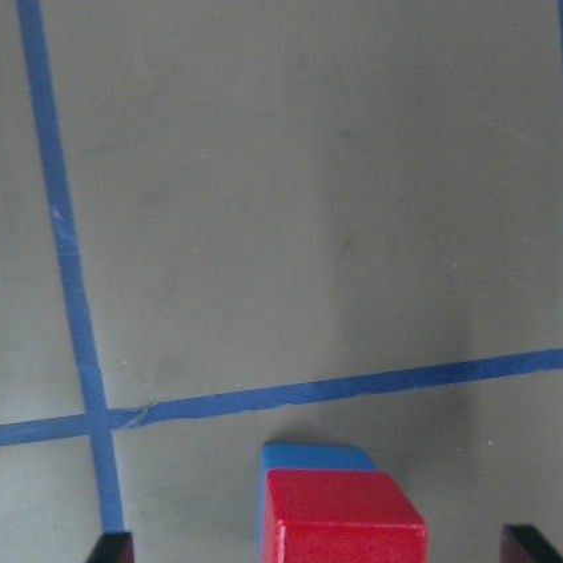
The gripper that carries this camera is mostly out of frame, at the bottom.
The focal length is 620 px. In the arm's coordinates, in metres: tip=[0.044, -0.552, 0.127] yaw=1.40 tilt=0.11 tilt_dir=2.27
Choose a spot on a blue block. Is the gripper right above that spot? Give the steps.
Blue block: at (312, 458)
Going straight down, the gripper lands at: (275, 436)
Error right in the picture ~ 0.014 m
Error up in the picture ~ -0.007 m
Picture right, in the arm's axes = (cos(yaw), sin(yaw)) = (cos(1.40), sin(1.40)) = (0.170, 0.985)
Picture up, in the arm's axes = (-sin(yaw), cos(yaw)) = (-0.985, 0.170)
Move = error right * picture right + error up * picture up = 0.014 * (0.170, 0.985) + (-0.007) * (-0.985, 0.170) = (0.009, 0.013) m
Goal = tip + move = (0.044, -0.552) + (0.009, 0.013) = (0.053, -0.539) m
Distance to move = sqrt(0.009**2 + 0.013**2) = 0.016 m
Lined up (within 0.02 m)? 0.016 < 0.02, so yes
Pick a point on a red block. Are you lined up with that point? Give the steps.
Red block: at (342, 551)
Going straight down, the gripper lands at: (275, 436)
Error right in the picture ~ 0.014 m
Error up in the picture ~ -0.017 m
Picture right, in the arm's axes = (cos(yaw), sin(yaw)) = (cos(1.40), sin(1.40)) = (0.170, 0.985)
Picture up, in the arm's axes = (-sin(yaw), cos(yaw)) = (-0.985, 0.170)
Move = error right * picture right + error up * picture up = 0.014 * (0.170, 0.985) + (-0.017) * (-0.985, 0.170) = (0.019, 0.011) m
Goal = tip + move = (0.044, -0.552) + (0.019, 0.011) = (0.063, -0.541) m
Distance to move = sqrt(0.019**2 + 0.011**2) = 0.022 m
Lined up (within 0.02 m)? 0.022 >= 0.02, so no
